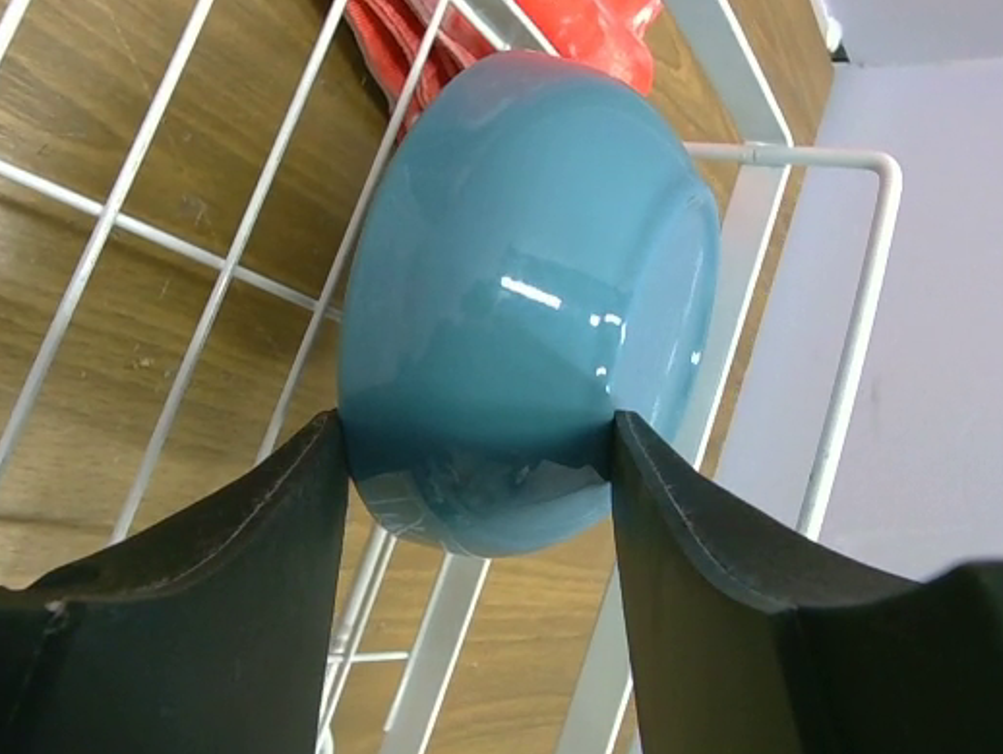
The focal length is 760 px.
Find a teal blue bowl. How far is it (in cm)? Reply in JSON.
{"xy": [533, 285], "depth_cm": 12.9}
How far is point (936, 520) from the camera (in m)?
0.481
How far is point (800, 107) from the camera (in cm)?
51.9
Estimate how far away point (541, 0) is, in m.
0.203
